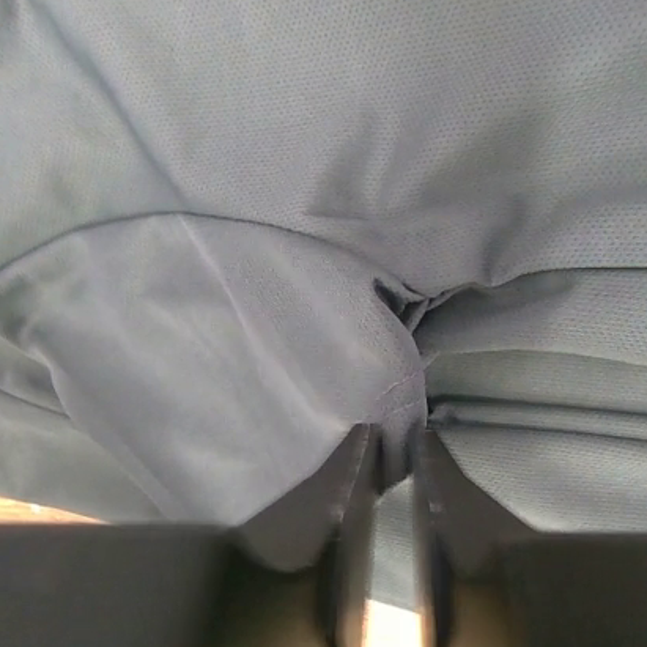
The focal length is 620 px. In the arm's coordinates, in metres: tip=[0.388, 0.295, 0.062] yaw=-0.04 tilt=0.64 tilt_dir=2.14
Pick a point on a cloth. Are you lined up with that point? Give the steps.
Cloth: at (583, 232)
Spot straight below the gripper: (408, 421)
Gap right in the image ≈ 0.035 m
Gap up in the image ≈ 0.047 m
Image right, in the arm's axes = (cos(yaw), sin(yaw)) = (cos(-0.04), sin(-0.04)) = (0.999, -0.040)
Image up, in the arm's axes = (-sin(yaw), cos(yaw)) = (0.040, 0.999)
Move = gap right × image right + gap up × image up = 0.035 × (0.999, -0.040) + 0.047 × (0.040, 0.999) = (0.037, 0.046) m
Target = tip + move = (0.388, 0.295) + (0.037, 0.046) = (0.425, 0.341) m
Distance to move = √(0.037² + 0.046²) = 0.059 m
Lined up (within 0.02 m)? 0.059 ≥ 0.02, so no
